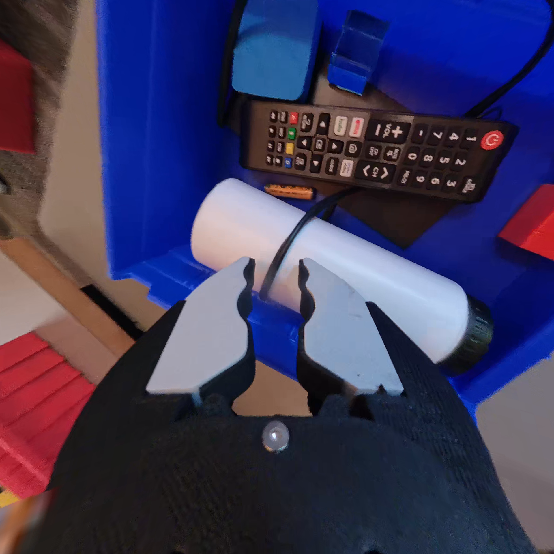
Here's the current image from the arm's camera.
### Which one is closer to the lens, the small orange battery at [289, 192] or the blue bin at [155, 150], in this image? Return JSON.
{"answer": "blue bin"}

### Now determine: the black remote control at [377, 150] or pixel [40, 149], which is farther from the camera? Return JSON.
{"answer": "pixel [40, 149]"}

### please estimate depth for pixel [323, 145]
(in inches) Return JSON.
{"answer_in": 6.1}

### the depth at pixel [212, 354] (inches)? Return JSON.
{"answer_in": 2.8}

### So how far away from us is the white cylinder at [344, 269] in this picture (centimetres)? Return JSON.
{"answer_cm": 14.5}

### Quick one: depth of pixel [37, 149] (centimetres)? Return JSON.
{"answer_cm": 123.3}

